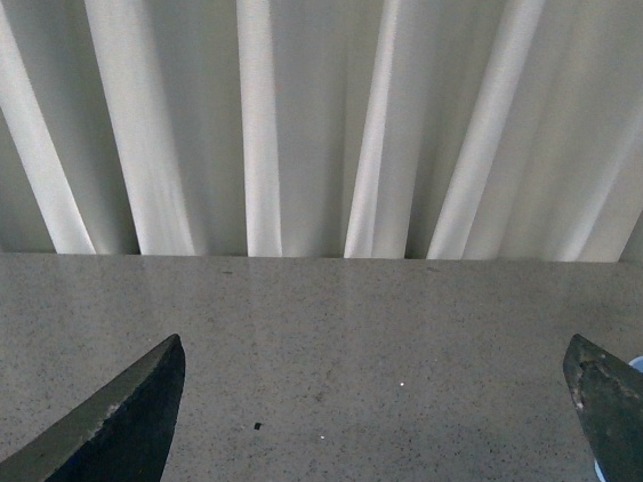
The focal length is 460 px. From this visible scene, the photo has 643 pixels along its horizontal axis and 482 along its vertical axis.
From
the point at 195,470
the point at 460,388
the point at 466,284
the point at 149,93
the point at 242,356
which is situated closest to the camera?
the point at 195,470

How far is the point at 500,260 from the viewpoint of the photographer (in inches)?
25.09

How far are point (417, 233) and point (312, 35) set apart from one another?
0.296 m

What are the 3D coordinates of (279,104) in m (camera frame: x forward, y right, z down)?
(0.510, -0.047, -0.151)

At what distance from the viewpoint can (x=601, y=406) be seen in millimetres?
85

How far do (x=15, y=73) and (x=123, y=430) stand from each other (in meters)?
0.553

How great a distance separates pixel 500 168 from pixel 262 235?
1.040 ft

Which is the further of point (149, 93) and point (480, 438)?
point (149, 93)

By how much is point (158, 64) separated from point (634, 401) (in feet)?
1.712

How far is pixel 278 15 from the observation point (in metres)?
0.458

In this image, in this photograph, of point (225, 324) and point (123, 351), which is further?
point (225, 324)

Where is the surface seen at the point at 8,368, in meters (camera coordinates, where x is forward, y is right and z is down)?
(0.452, -0.314, 0.128)

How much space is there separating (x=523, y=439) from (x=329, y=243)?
356 millimetres

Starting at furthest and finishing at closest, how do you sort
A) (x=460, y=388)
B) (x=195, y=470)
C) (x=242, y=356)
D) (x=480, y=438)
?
(x=242, y=356) → (x=460, y=388) → (x=480, y=438) → (x=195, y=470)

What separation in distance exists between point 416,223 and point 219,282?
0.277 meters

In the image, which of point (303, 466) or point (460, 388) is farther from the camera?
point (460, 388)

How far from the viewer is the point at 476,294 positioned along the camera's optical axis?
0.568m

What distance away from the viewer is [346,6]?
489 mm

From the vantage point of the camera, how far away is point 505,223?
2.001ft

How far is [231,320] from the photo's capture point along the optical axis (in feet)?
1.706

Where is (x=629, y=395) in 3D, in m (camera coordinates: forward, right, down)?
(0.077, 0.054, 0.027)

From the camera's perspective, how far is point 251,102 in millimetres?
509

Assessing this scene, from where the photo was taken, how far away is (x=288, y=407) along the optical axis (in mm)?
412
